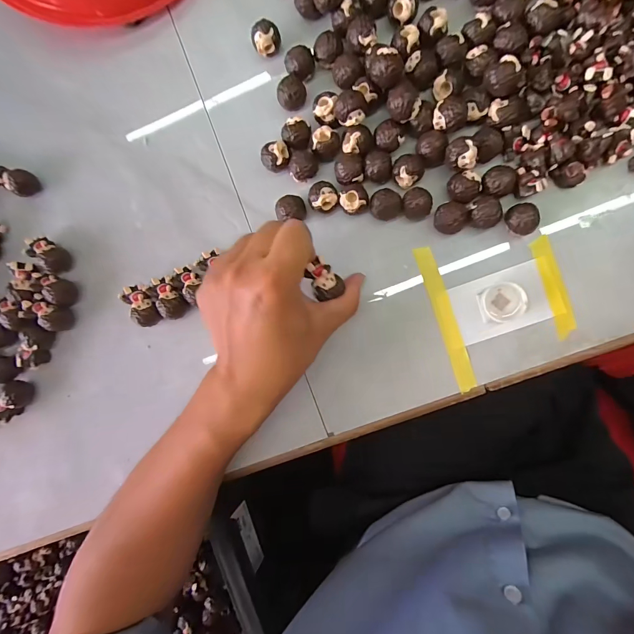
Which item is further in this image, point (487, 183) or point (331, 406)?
point (331, 406)

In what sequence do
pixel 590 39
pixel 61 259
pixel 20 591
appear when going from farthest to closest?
pixel 20 591
pixel 61 259
pixel 590 39

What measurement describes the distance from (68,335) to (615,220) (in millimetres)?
493

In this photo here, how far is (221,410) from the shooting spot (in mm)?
248

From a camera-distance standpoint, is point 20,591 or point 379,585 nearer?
point 379,585

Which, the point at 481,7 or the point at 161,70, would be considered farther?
the point at 161,70

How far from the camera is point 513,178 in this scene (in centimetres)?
27.7

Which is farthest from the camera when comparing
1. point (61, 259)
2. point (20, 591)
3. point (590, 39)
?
point (20, 591)

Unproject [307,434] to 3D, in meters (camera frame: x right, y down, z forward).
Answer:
(-0.008, 0.104, 0.317)

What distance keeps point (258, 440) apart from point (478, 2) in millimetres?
406

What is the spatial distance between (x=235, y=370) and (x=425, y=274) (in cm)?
17.6

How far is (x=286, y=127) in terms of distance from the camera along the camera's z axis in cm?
30.2

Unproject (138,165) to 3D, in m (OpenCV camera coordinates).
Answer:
(-0.170, -0.144, 0.340)

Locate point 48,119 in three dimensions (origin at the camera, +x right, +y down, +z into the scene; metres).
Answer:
(-0.267, -0.197, 0.356)

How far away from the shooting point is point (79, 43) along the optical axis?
34.6cm

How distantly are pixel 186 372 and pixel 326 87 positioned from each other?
29.5 cm

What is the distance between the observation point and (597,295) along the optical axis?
11.31 inches

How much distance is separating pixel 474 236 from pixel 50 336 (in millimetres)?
401

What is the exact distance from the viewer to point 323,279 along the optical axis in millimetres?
274

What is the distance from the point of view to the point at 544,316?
29.3 cm

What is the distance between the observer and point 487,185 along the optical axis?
0.28 metres

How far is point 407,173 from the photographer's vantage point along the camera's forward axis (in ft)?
0.94

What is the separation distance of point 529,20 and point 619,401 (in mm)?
515
